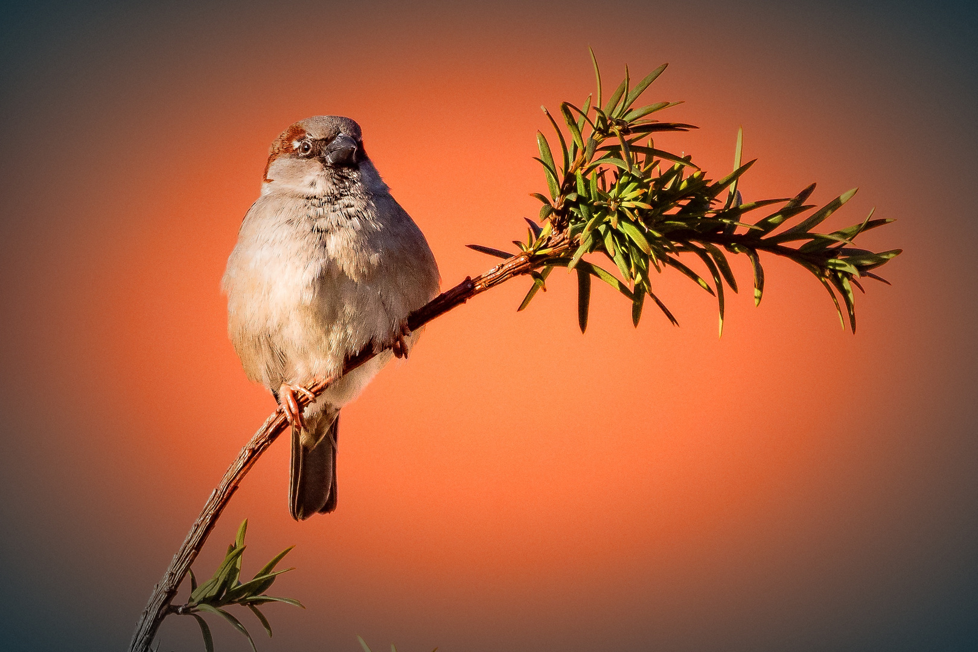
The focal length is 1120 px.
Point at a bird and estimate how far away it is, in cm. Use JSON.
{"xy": [322, 288], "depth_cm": 34.0}
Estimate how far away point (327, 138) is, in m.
0.371
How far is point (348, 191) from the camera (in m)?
0.361
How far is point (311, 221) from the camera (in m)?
0.350
